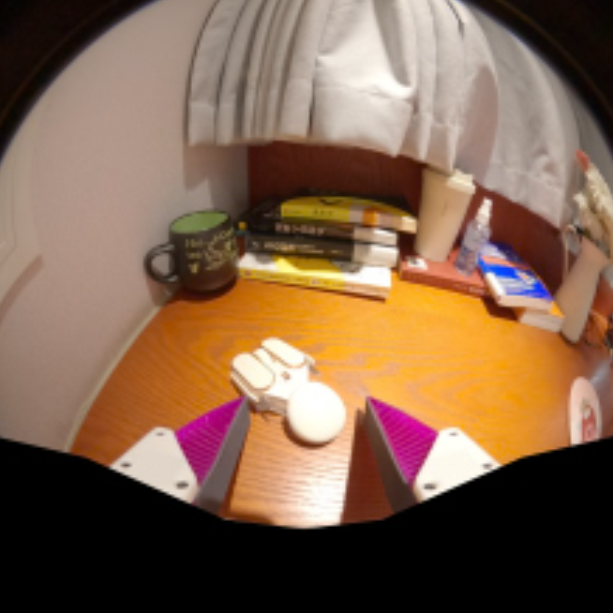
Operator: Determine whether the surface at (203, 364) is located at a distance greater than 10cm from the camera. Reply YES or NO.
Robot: YES
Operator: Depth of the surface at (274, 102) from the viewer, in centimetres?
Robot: About 20.4cm from the camera.
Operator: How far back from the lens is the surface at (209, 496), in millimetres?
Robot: It's 68mm away.
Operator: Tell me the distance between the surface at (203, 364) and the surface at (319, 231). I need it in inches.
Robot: Straight line: 9.0in.
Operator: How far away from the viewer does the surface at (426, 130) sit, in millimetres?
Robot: Close to 207mm.
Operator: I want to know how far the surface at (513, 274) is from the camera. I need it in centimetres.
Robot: 31.7cm from the camera.
